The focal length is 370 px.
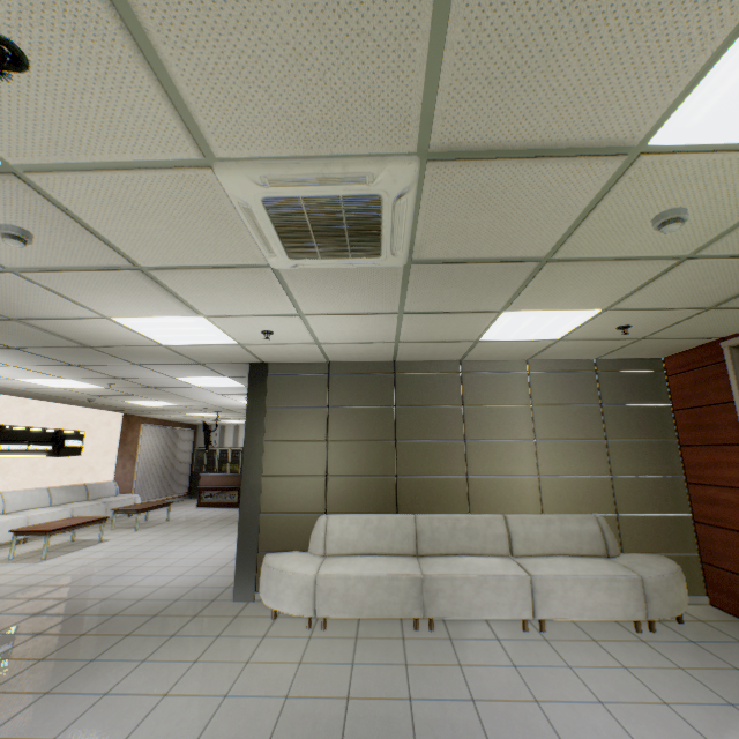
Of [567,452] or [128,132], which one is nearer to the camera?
[128,132]

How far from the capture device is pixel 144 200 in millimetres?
2037

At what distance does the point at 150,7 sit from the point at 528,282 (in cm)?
280

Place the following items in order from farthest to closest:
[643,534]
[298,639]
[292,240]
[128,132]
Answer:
1. [643,534]
2. [298,639]
3. [292,240]
4. [128,132]

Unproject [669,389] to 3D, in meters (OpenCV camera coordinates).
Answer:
(4.38, 0.30, 5.41)

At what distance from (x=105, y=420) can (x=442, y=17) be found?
13966 mm

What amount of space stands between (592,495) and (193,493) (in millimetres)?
16107

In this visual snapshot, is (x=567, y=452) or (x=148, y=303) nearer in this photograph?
(x=148, y=303)

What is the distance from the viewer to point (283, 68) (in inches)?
52.9

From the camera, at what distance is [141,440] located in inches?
529

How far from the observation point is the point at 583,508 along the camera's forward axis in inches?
201

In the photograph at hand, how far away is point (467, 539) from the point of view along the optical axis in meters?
4.83

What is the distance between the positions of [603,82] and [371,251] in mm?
1402

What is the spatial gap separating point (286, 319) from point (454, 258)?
1.91m

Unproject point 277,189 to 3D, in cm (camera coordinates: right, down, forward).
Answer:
(-47, -91, 188)

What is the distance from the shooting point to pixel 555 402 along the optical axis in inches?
214

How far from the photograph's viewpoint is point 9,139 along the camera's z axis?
5.38ft

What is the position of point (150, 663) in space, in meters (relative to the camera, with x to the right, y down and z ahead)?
(-2.07, 2.77, 3.49)

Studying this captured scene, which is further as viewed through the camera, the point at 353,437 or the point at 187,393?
the point at 187,393

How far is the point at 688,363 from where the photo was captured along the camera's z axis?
16.6 ft

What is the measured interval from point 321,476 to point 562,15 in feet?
16.7

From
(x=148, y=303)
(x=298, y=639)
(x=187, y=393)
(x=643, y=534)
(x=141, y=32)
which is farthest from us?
(x=187, y=393)

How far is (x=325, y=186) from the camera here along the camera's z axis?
1859 mm
